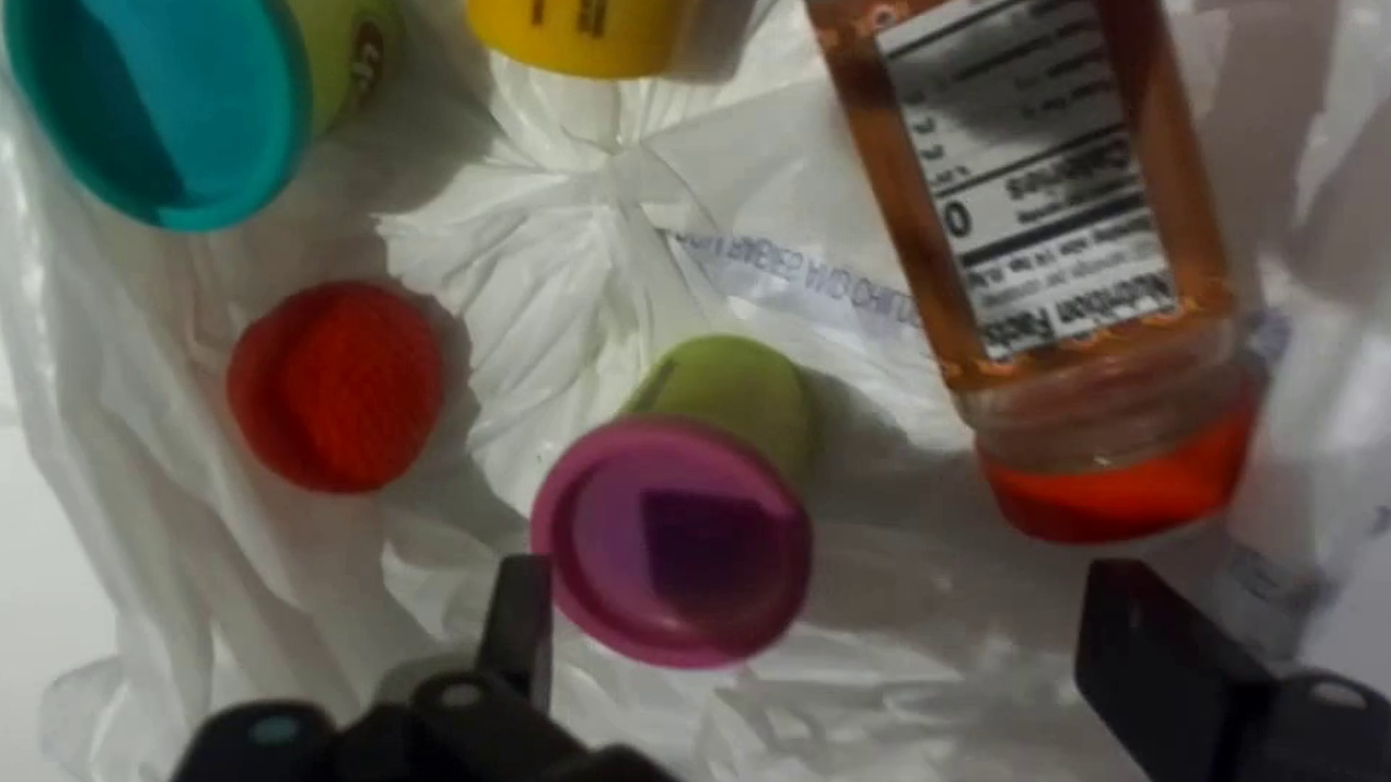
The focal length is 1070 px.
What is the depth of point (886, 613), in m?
0.21
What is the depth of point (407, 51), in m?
0.21
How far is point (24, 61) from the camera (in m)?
0.17
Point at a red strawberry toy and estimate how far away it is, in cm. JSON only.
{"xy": [340, 388], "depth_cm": 21.5}
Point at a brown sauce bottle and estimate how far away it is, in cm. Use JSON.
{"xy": [1031, 185], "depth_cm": 15.2}
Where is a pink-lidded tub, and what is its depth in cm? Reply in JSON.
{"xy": [675, 542], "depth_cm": 17.8}
